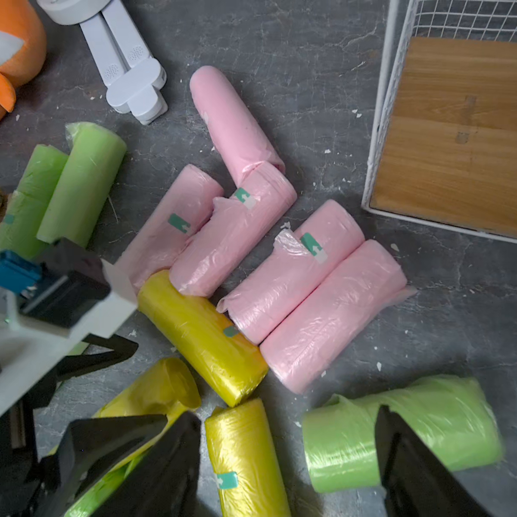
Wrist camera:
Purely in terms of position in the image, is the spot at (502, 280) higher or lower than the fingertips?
Higher
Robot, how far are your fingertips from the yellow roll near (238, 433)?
Approximately 15.7 cm
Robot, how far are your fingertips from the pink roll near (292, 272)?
Approximately 15.2 cm
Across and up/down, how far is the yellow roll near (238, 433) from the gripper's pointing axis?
Left by 4.4 cm, down by 12.6 cm
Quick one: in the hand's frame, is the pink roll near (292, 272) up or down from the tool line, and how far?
Down by 2.9 cm
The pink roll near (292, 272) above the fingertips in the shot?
Yes
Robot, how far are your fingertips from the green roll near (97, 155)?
Approximately 35.5 cm
